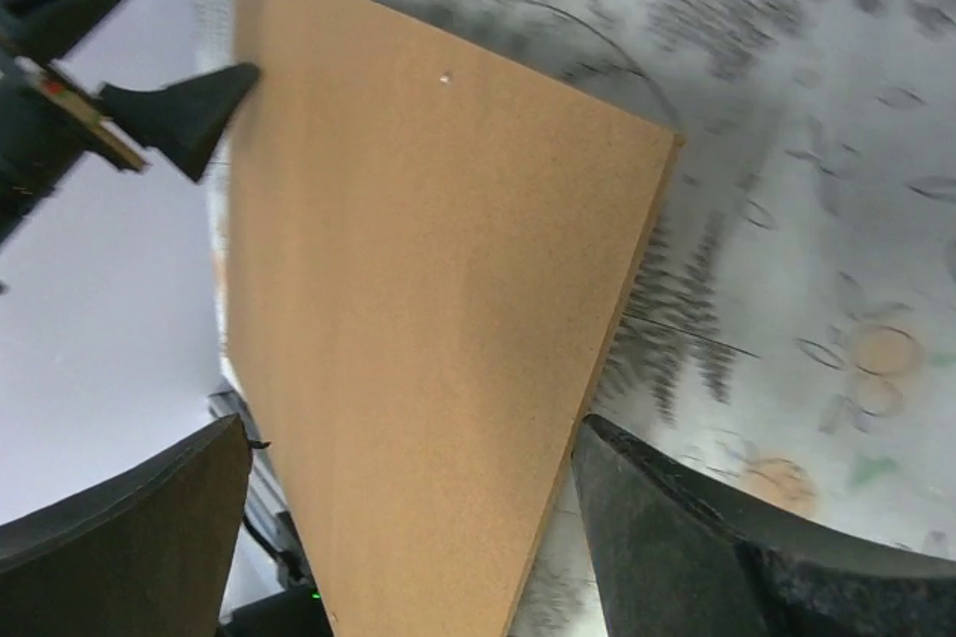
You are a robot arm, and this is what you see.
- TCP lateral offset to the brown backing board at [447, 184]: Right by 1.2 cm
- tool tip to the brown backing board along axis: 9.2 cm
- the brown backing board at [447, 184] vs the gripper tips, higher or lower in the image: Higher
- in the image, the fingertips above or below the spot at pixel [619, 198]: Below
